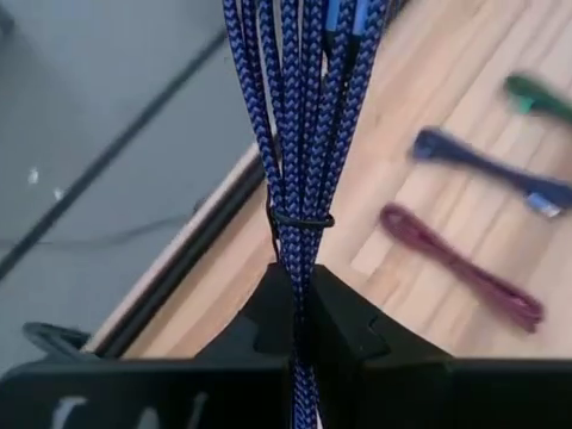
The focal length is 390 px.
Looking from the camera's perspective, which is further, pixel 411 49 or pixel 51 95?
pixel 51 95

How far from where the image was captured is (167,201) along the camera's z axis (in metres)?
1.44

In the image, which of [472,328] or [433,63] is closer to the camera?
[472,328]

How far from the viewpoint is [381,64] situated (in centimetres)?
48.7

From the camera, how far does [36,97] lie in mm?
1759

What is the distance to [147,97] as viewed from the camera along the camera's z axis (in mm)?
1674

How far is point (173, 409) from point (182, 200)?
1.45 metres

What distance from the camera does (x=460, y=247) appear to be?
1.249 feet

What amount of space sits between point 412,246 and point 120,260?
1.22 meters

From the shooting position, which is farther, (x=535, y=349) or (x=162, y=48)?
(x=162, y=48)

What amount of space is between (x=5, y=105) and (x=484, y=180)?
210.7 centimetres

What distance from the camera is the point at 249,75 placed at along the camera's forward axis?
87mm

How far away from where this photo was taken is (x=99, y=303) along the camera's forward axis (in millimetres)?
1293

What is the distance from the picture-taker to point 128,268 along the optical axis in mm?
1336

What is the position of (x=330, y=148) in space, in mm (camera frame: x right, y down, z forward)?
(10, -16, 92)

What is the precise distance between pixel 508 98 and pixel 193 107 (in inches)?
54.37

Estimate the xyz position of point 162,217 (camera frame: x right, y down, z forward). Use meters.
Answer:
(-0.460, 0.011, 1.411)

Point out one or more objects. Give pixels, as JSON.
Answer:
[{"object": "blue braided cable", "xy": [292, 143]}]
